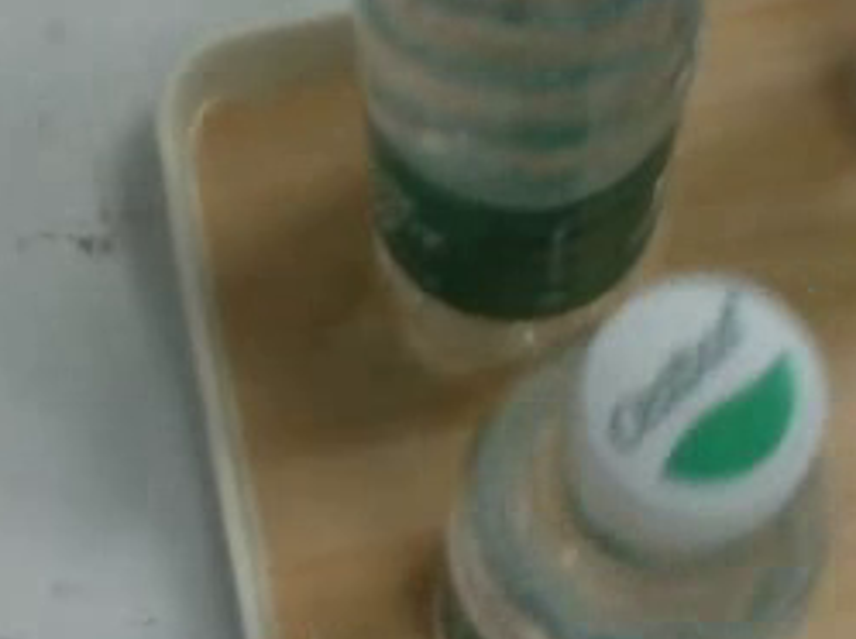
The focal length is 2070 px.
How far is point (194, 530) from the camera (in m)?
0.45
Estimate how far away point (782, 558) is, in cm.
32.2
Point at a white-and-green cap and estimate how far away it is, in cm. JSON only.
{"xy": [703, 383], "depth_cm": 27.8}
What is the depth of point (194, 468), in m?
0.45
